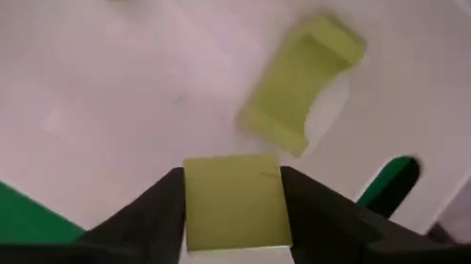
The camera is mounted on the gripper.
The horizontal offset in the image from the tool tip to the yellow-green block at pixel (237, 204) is 0.1 centimeters to the right.
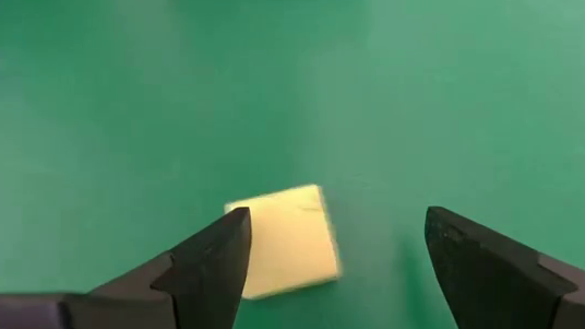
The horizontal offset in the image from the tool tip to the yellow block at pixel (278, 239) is 1.8 centimeters to the left.
